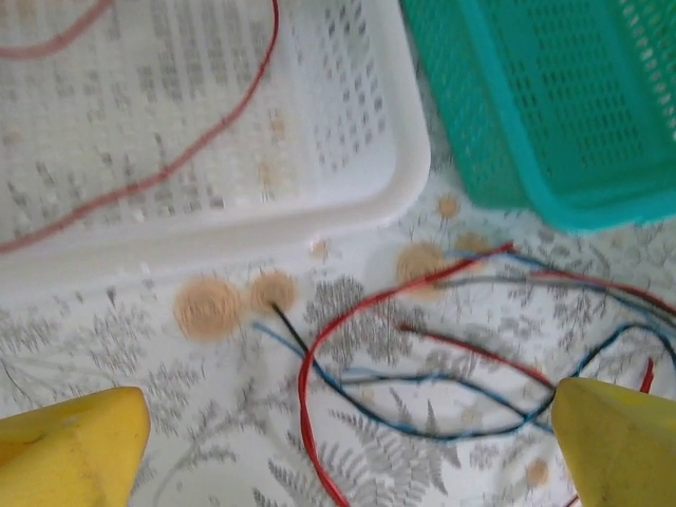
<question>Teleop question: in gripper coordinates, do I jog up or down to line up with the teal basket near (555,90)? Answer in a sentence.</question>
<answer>Move the gripper up.</answer>
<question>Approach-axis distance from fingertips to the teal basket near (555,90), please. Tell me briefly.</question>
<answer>The teal basket near (555,90): 29.8 centimetres.</answer>
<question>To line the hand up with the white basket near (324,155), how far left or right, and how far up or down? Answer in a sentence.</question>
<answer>Shift it 1.4 centimetres left and 1.2 centimetres up.</answer>
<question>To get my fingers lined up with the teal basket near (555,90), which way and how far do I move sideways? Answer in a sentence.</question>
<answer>That's 17.5 centimetres right.</answer>
